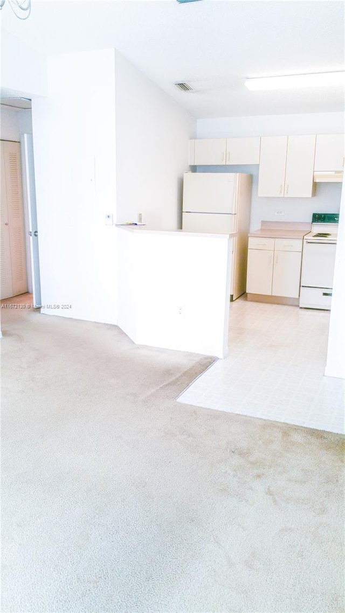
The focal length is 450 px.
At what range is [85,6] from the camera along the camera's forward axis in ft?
10.3

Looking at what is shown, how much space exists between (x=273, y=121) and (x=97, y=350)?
4244 mm

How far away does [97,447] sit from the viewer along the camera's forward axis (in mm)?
2449

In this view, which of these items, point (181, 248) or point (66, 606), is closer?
point (66, 606)

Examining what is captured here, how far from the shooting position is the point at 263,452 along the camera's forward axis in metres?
2.44

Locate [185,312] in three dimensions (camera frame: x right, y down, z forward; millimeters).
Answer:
(111, 49, 3908)

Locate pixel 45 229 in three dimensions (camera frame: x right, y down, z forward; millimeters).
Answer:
(-1395, -846, 4895)

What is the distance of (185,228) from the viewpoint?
20.2ft

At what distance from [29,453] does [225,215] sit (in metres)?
4.16

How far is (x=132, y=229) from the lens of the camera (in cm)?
395

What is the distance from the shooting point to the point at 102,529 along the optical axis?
1859mm

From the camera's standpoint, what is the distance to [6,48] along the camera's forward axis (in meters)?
3.83

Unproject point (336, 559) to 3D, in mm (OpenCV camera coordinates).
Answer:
(633, 976, 1725)

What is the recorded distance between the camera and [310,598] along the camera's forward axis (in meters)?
1.56

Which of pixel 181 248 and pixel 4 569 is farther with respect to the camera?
pixel 181 248

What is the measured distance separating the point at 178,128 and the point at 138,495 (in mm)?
4965

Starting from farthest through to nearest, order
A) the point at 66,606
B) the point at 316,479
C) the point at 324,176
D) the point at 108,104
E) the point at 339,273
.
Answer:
the point at 324,176 → the point at 108,104 → the point at 339,273 → the point at 316,479 → the point at 66,606

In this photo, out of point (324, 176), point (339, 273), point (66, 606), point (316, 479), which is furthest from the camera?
point (324, 176)

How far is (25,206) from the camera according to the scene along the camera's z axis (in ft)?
18.9

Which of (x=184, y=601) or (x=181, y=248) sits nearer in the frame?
(x=184, y=601)

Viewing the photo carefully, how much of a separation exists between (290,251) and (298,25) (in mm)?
2750

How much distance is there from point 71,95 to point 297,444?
381cm

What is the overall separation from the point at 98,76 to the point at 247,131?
281 cm
